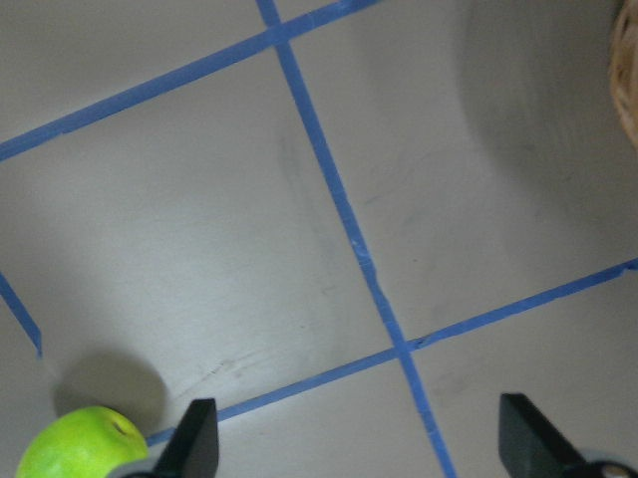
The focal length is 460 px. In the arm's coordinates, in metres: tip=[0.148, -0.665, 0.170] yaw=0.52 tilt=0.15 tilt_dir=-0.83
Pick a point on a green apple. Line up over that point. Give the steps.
Green apple: at (92, 440)
Where the gripper would land: (329, 259)
Offset right in the picture ≈ -0.162 m
Offset up in the picture ≈ -0.109 m
Picture right, in the arm's axes = (cos(yaw), sin(yaw)) = (cos(0.52), sin(0.52)) = (0.868, 0.497)
Picture up, in the arm's axes = (-sin(yaw), cos(yaw)) = (-0.497, 0.868)
Move = offset right * picture right + offset up * picture up = -0.162 * (0.868, 0.497) + (-0.109) * (-0.497, 0.868) = (-0.086, -0.175) m
Goal = tip + move = (0.148, -0.665) + (-0.086, -0.175) = (0.062, -0.840) m
Distance to move = sqrt((-0.086)^2 + (-0.175)^2) = 0.195 m
Already lined up (within 0.02 m)? 0.195 >= 0.02, so no
